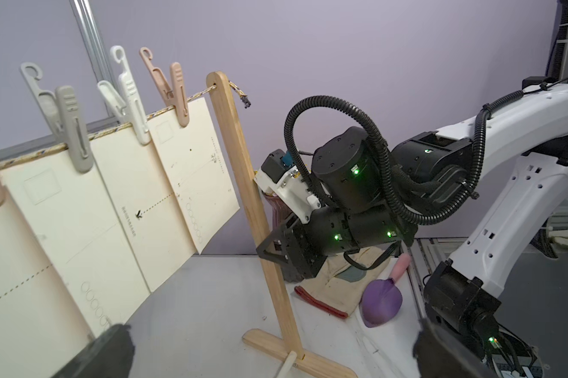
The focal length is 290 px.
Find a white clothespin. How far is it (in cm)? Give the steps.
Pixel: (57, 105)
Endpoints: (46, 121), (78, 105)
Apparent size = sqrt((78 - 46)^2 + (121 - 105)^2) = 36 px
Physical size: about 2.6 cm
Distance from the camera = focal length * physical size / apparent size = 290 * 2.6 / 36 = 20.9 cm
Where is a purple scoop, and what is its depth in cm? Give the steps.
Pixel: (380, 303)
Endpoints: (367, 286), (400, 292)
Apparent size = sqrt((400 - 367)^2 + (292 - 286)^2) = 34 px
Physical size: about 6.5 cm
Distance from the camera = focal length * physical size / apparent size = 290 * 6.5 / 34 = 55.4 cm
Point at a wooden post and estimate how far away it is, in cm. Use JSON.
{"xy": [314, 364], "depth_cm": 48.8}
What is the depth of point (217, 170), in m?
0.356
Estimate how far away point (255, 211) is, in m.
0.407
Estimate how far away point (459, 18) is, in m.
0.580
